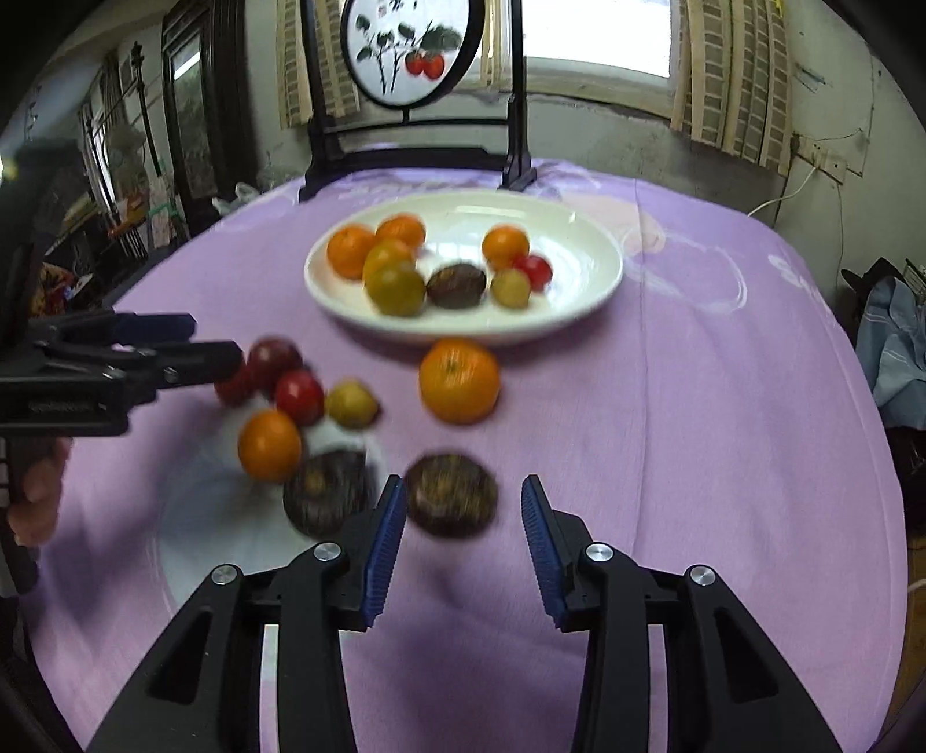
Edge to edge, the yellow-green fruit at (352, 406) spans 2.8 centimetres.
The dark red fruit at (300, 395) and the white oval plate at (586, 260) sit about 24.6 centimetres from each other.
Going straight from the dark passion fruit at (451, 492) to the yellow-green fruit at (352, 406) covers 7.2 centimetres.
